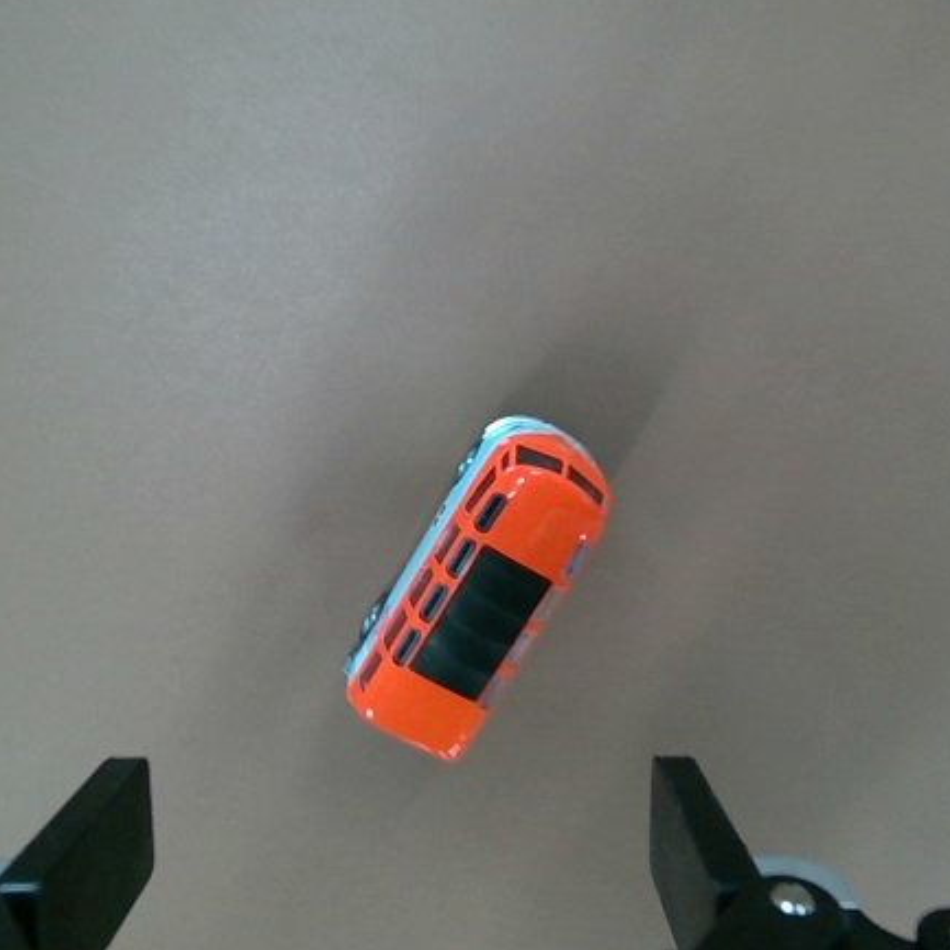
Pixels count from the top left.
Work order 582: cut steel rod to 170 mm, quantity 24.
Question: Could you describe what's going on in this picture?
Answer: A small toy van, orange on top and light blue along its side, sits on a plain greyish-brown surface. Two black gripper fingers reach in from the bottom corners of the view. Nothing else is lying on the surface.

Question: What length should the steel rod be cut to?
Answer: 170 mm

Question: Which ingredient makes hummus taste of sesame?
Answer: Tahini

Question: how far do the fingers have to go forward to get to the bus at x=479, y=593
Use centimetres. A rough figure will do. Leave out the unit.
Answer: 12

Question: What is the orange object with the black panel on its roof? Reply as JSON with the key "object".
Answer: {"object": "toy van"}

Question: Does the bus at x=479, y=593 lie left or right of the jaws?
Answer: right

